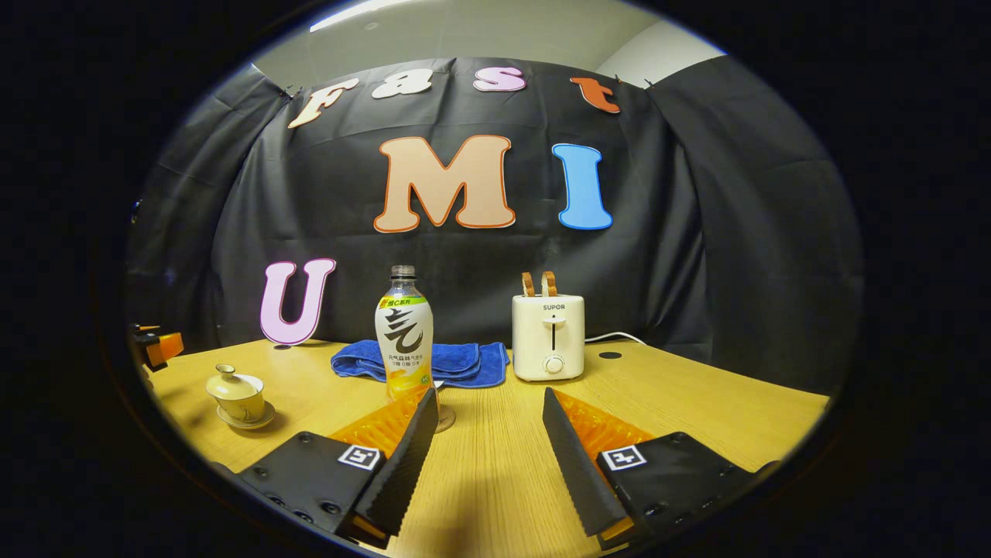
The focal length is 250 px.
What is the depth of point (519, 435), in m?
0.228
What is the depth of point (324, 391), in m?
0.290
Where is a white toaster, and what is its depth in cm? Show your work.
Pixel: (548, 316)
Edges: (512, 337), (584, 337)
Apparent size = 584 - 512 = 72 px
True size: about 11.5 cm
Distance from the camera = focal length * true size / apparent size = 250 * 11.5 / 72 = 39.9 cm
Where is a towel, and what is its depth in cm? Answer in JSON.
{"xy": [466, 365], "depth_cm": 40.2}
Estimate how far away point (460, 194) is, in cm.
58.2
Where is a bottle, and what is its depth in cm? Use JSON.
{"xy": [404, 316], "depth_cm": 21.7}
